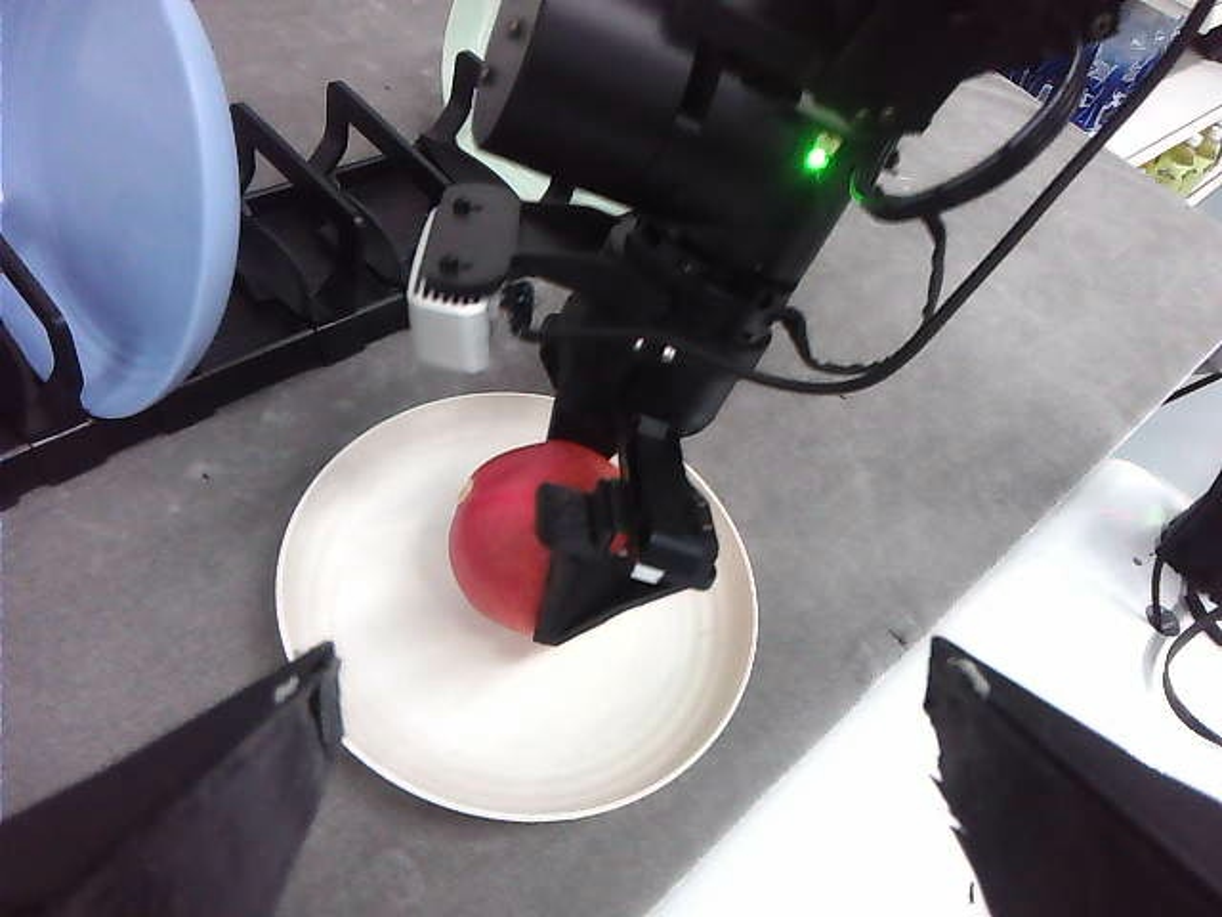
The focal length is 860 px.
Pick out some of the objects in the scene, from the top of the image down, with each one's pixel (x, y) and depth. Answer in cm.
- white plate: [119, 184], 36.3 cm
- black dish rack: [329, 239], 48.4 cm
- white plate: [461, 711], 34.6 cm

